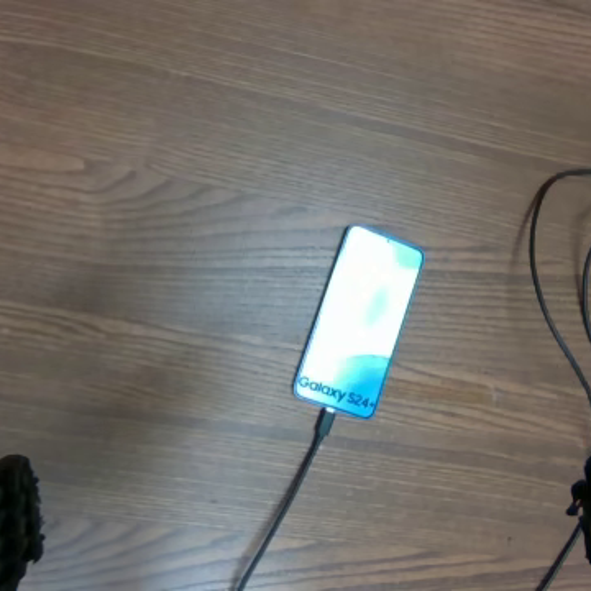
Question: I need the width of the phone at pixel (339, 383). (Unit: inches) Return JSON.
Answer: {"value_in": 2.9}

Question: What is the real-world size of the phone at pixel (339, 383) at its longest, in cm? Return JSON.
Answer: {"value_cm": 15.7}

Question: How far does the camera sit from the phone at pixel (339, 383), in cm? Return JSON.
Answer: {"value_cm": 45.9}

